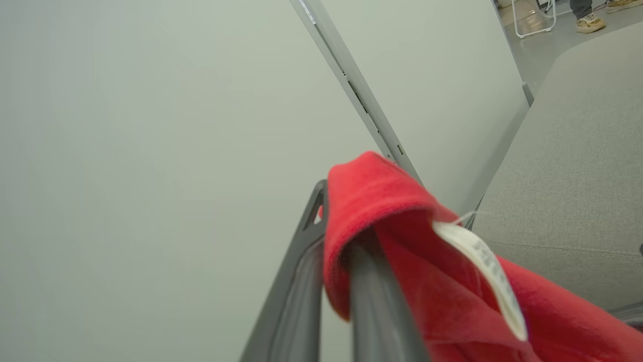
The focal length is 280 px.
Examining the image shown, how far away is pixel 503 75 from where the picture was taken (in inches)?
46.50

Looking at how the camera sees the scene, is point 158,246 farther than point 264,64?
No

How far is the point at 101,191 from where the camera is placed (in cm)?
44.2

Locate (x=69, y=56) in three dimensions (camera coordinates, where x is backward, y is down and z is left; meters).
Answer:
(-0.416, -0.196, 0.397)

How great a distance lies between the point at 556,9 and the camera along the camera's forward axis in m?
2.56

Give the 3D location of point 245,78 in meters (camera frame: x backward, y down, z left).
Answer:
(-0.575, -0.218, 0.160)

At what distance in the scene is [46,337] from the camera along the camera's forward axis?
0.40 meters

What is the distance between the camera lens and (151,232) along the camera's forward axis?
0.48 meters

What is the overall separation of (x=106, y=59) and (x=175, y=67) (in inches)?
4.15

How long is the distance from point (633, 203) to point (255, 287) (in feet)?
2.28

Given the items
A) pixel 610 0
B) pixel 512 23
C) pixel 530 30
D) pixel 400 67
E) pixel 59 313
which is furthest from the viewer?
pixel 512 23

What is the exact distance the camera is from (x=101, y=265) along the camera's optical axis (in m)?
0.44

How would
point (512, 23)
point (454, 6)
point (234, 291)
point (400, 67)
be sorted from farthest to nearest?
point (512, 23) > point (454, 6) > point (400, 67) > point (234, 291)

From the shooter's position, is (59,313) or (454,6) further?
(454,6)

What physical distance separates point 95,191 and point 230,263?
26.6 centimetres

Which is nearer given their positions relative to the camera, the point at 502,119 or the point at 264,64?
the point at 264,64

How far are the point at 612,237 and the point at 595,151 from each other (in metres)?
0.22

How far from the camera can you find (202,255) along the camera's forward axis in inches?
20.99

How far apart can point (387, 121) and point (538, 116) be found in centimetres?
44.0

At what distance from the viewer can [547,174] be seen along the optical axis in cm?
57.4

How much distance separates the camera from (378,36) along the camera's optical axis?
0.79 metres

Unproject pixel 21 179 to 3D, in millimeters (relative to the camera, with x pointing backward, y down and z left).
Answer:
(-388, -2, 438)

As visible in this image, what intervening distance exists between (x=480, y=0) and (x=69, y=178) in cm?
146.7
